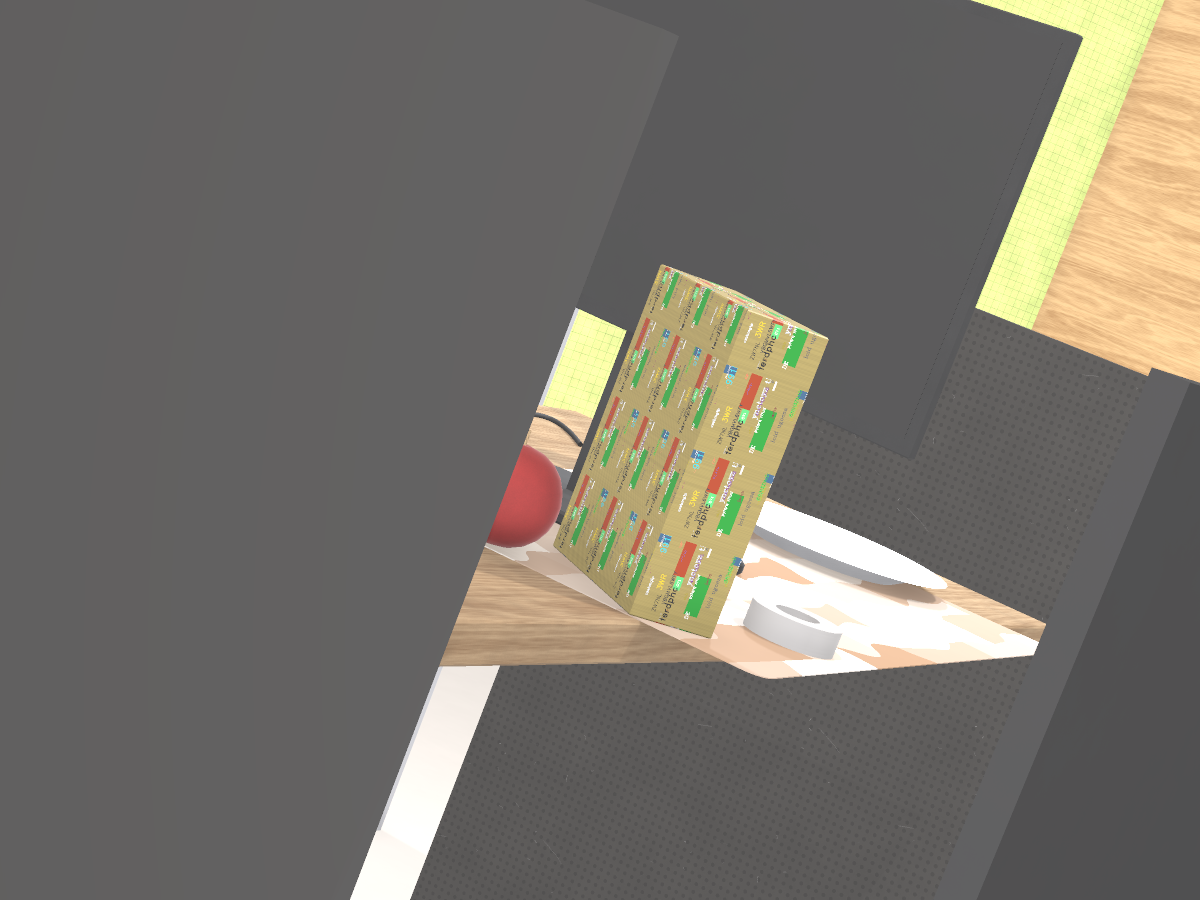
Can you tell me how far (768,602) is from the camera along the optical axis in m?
1.811

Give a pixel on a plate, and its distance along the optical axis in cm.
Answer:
(839, 549), 233.8 cm

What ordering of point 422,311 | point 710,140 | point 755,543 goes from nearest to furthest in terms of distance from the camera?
point 422,311
point 710,140
point 755,543

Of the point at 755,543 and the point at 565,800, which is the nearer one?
the point at 755,543

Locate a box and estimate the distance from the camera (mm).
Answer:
[688,450], 1675 mm

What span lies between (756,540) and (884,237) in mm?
420

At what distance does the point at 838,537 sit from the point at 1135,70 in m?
4.289

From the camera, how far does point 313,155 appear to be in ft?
4.906

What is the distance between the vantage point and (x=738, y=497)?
1687 millimetres

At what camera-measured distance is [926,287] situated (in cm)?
185.4

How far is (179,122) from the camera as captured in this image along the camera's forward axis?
1540 millimetres

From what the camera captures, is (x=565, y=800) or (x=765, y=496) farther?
(x=565, y=800)

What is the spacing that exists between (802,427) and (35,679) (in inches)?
46.52

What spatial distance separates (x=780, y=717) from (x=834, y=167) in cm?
82.8

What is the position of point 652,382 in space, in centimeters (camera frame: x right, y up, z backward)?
(3.5, 4.4, -175.5)

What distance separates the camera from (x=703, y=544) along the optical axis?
66.44 inches

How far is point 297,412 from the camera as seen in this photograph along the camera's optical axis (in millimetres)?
1490

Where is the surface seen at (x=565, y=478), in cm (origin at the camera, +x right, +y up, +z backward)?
(-2.7, -2.2, -208.9)

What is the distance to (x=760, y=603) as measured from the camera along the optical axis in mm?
1795
